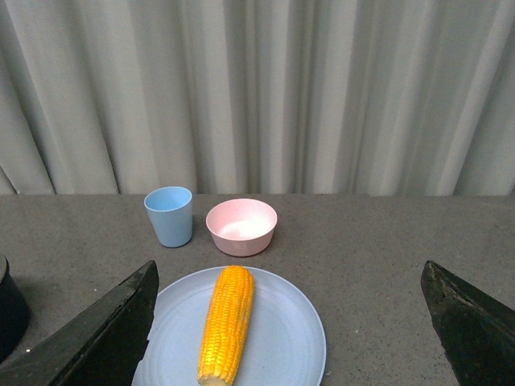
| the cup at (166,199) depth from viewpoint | 56 centimetres |
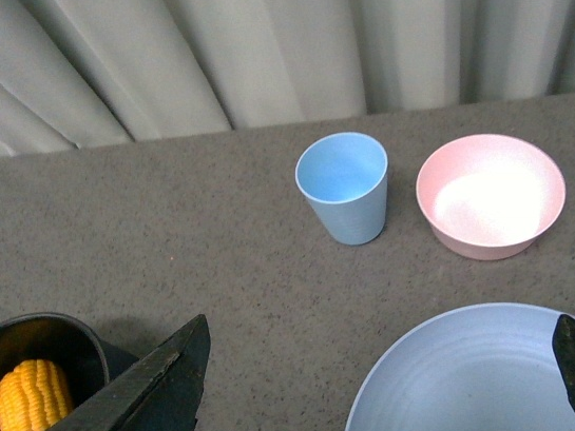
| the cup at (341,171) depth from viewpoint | 38 centimetres |
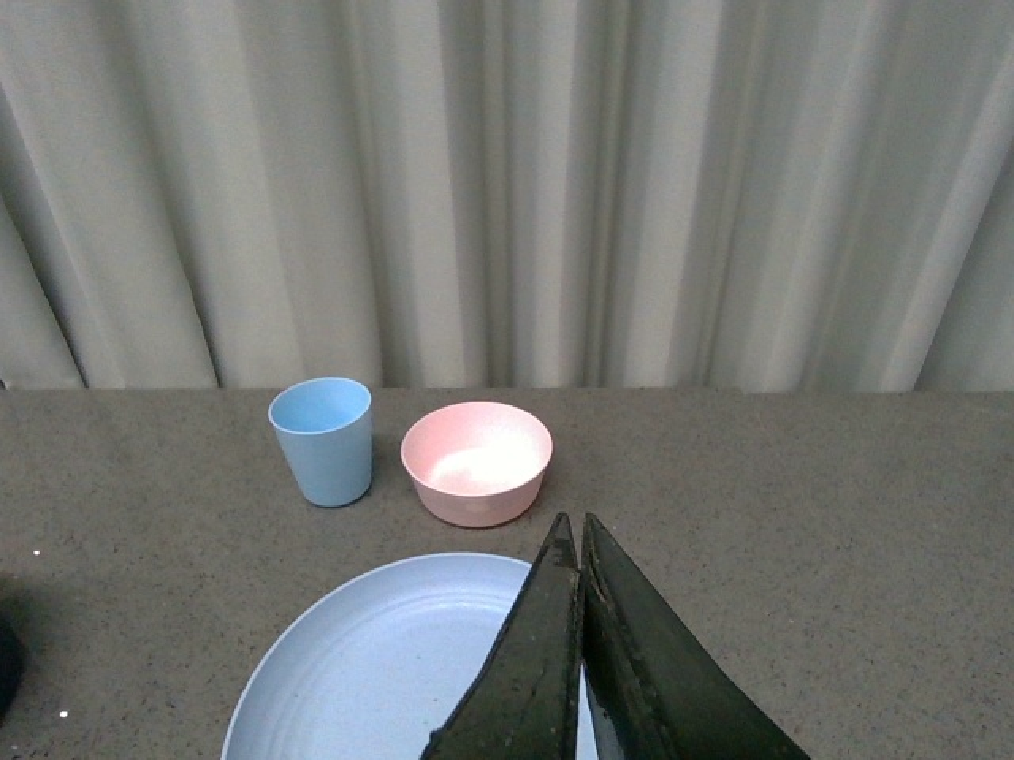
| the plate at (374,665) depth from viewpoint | 37 centimetres |
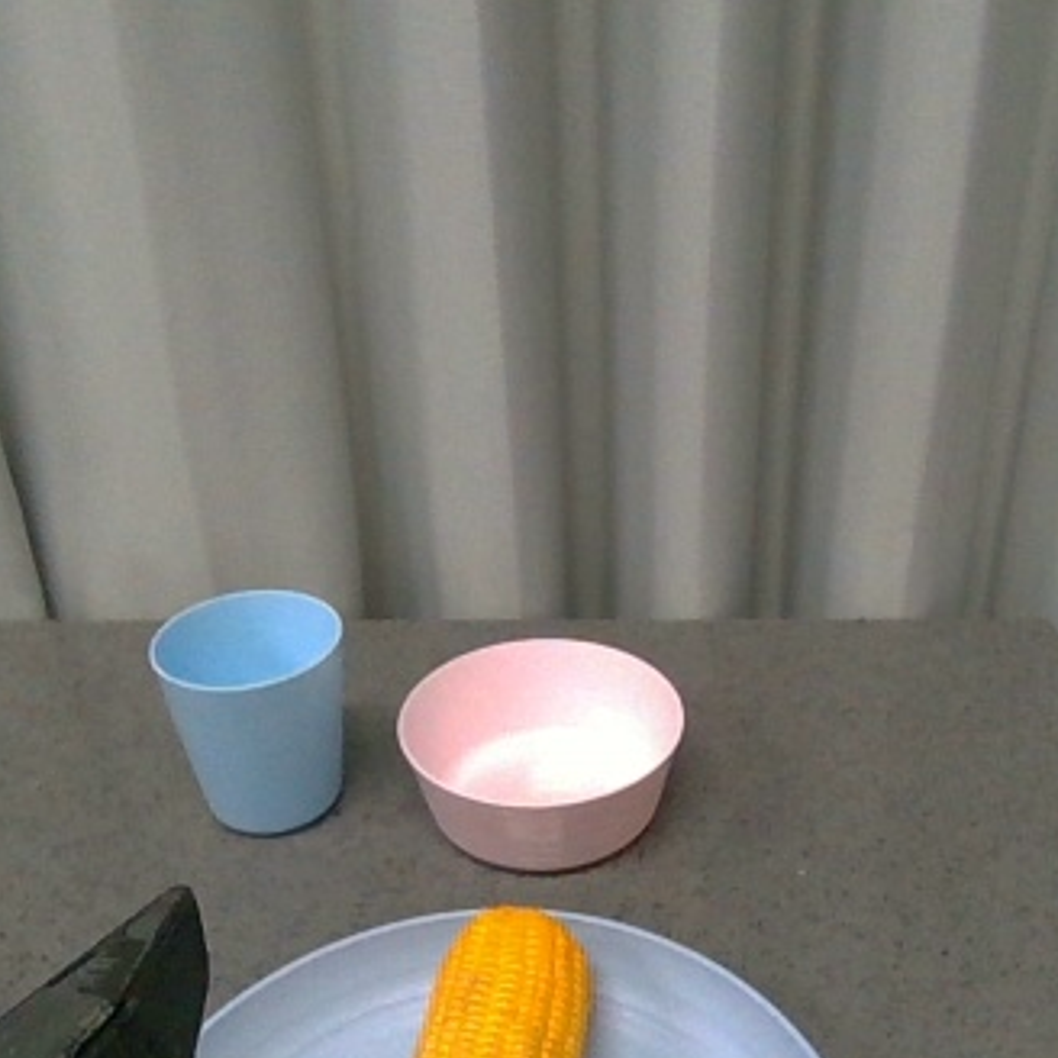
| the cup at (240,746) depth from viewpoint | 51 centimetres |
